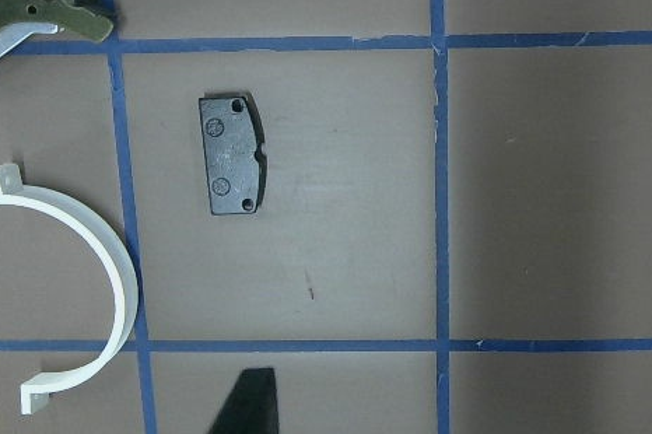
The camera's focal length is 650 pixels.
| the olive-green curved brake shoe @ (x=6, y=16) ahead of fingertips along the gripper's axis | 30.5 centimeters |
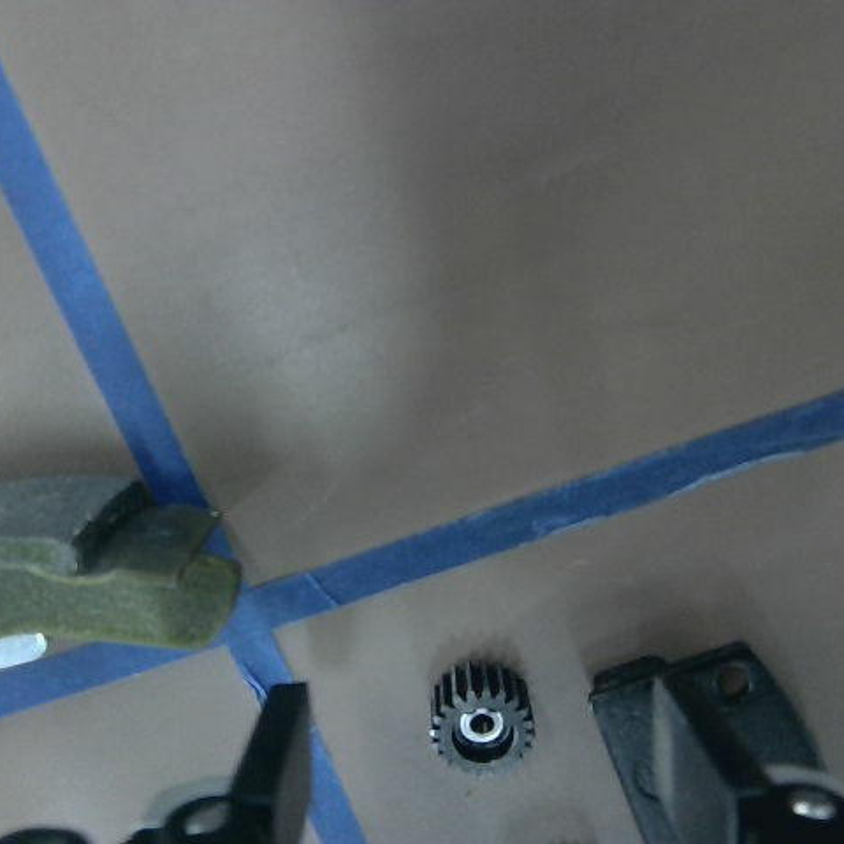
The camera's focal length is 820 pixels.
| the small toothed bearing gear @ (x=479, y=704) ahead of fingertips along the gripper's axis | 1.1 centimeters |
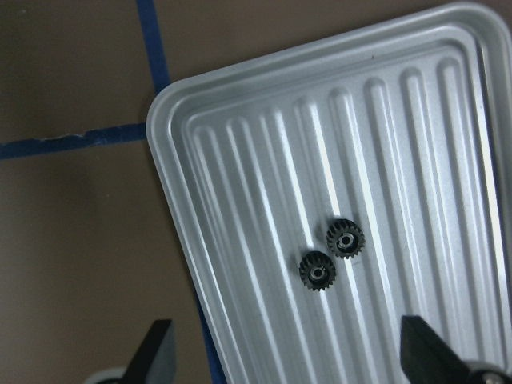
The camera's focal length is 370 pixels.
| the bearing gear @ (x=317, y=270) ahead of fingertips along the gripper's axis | 6.7 centimeters |
